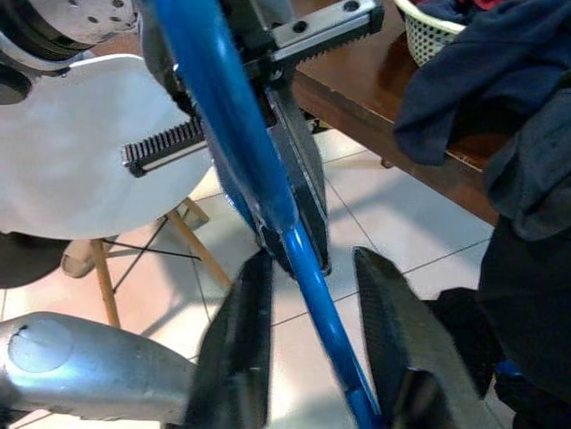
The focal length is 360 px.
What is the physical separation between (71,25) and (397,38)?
512 millimetres

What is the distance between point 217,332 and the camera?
0.244ft

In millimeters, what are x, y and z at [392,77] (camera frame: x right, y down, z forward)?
(149, -183, 517)

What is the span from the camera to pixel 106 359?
1.145ft

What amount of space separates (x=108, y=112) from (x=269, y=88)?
0.47 metres

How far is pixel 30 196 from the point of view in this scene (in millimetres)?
550

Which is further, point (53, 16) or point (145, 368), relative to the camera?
point (145, 368)

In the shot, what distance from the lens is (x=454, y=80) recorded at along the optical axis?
1.226 feet

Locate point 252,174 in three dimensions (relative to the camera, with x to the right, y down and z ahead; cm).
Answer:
(-0.7, -0.6, 6.7)

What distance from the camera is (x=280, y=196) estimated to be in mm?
77

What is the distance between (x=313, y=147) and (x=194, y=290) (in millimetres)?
952

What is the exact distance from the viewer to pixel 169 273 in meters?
1.05

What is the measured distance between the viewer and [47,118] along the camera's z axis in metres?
0.48

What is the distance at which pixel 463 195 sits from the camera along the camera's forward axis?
0.42 meters

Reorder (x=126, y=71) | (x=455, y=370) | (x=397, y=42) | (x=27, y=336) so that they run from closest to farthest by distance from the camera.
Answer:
(x=455, y=370) < (x=27, y=336) < (x=126, y=71) < (x=397, y=42)

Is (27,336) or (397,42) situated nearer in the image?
(27,336)

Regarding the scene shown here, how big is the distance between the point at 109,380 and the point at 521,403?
0.90m

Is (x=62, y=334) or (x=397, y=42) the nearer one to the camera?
(x=62, y=334)

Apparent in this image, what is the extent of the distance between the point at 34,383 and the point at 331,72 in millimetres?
510

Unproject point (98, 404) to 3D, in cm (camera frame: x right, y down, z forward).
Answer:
(-18.6, 19.5, 34.1)

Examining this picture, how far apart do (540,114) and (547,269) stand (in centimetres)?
14.9

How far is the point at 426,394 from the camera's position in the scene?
65mm

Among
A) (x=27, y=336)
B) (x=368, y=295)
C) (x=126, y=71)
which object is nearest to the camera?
(x=368, y=295)
